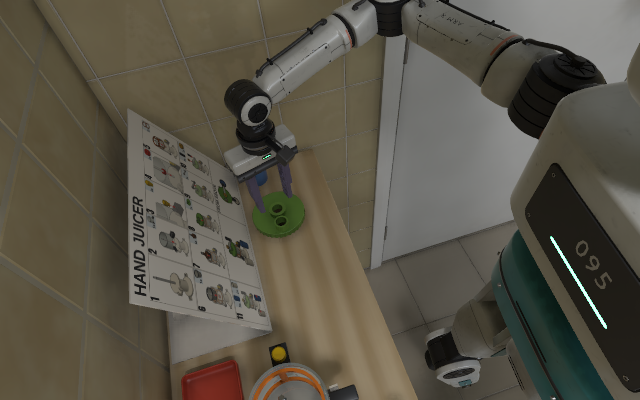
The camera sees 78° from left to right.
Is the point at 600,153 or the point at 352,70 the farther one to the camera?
the point at 352,70

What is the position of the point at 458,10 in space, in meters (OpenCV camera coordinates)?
(0.216, -0.296, 0.614)

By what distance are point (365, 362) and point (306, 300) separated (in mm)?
162

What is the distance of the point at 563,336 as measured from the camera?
0.47 meters

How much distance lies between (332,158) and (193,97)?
423mm

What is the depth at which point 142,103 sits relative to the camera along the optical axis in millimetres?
806

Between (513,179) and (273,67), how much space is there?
3.986 ft

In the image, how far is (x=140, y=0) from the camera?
0.66 meters

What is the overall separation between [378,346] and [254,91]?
499 millimetres

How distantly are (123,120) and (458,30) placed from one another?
2.192ft

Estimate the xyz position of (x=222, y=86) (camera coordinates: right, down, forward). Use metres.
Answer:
(-0.206, -0.240, 0.831)

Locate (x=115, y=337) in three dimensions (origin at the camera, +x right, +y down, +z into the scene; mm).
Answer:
(-295, 199, 569)

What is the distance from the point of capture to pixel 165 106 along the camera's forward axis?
82.7 cm

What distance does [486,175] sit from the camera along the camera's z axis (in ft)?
4.70

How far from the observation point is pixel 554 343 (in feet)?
1.55

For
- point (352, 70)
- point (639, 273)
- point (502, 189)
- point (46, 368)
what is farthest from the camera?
point (502, 189)

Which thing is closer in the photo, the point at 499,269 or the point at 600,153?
the point at 600,153

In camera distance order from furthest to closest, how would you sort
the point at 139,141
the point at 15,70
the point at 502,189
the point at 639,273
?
the point at 502,189 > the point at 139,141 > the point at 15,70 > the point at 639,273

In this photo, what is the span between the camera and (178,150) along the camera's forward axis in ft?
2.75

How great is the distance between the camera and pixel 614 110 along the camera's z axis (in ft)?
1.26

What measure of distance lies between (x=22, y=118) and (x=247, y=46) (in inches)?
16.48

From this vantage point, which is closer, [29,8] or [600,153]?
[600,153]

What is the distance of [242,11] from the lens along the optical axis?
726 millimetres
